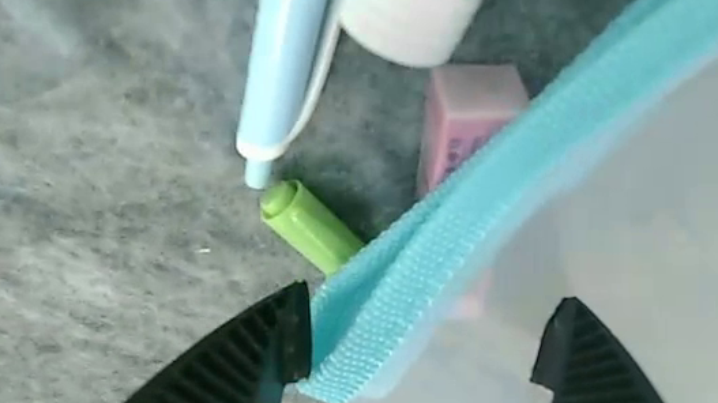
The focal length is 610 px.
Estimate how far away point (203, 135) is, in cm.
12.2
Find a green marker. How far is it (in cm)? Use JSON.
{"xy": [309, 228], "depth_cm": 12.6}
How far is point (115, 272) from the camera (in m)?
0.153
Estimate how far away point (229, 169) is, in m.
0.128
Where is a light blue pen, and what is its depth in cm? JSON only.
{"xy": [296, 18], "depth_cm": 9.9}
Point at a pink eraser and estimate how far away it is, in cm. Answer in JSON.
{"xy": [470, 120], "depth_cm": 10.4}
